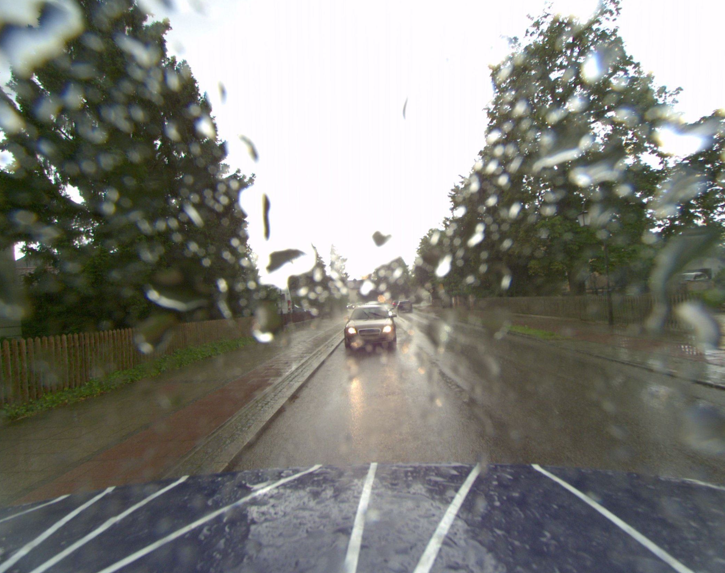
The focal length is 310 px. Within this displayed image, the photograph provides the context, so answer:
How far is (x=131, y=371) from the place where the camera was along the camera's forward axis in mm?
6568

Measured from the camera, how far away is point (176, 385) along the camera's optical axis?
7706 millimetres

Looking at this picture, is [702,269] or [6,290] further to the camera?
[702,269]

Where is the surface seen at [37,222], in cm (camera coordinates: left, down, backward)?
(672, -130, -689)

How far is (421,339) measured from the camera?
1269 cm

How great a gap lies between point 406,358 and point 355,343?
1.77 meters

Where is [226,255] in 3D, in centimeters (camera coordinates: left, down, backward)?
(389, -87, -927)

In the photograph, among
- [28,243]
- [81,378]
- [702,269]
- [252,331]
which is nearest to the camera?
[81,378]

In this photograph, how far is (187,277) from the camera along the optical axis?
31.1 feet

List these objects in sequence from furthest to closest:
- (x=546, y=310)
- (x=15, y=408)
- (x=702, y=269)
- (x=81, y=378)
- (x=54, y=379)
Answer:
(x=702, y=269) → (x=546, y=310) → (x=81, y=378) → (x=54, y=379) → (x=15, y=408)

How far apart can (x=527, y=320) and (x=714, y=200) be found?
9.84 m

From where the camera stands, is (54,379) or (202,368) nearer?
(54,379)

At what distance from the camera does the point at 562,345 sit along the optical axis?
9210 mm

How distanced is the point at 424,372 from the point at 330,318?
88.5 ft

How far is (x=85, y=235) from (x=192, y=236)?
228cm

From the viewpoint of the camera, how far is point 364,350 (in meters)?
9.79

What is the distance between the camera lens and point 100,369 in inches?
234

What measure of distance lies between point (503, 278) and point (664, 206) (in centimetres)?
827

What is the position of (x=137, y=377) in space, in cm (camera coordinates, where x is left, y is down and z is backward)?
(463, 188, -657)

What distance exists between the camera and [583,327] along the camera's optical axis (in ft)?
42.0

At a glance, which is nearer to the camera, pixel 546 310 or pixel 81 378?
pixel 81 378

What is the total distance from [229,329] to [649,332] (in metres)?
13.8

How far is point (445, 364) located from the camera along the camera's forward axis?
7.80 m
